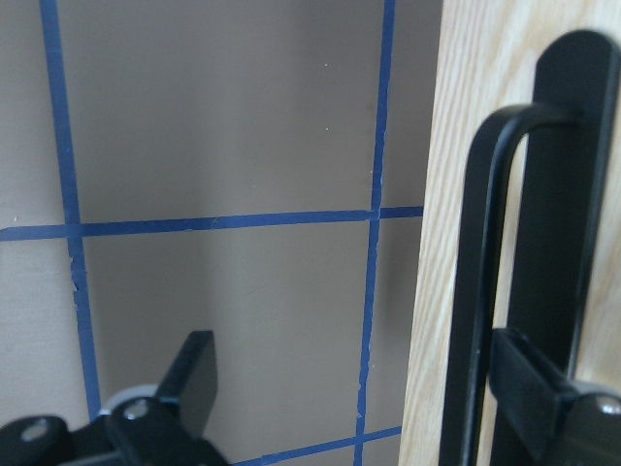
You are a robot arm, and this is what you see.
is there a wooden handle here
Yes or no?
No.
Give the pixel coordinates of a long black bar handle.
<476, 290>
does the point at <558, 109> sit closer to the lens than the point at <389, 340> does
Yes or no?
Yes.
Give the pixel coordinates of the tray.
No tray in view.
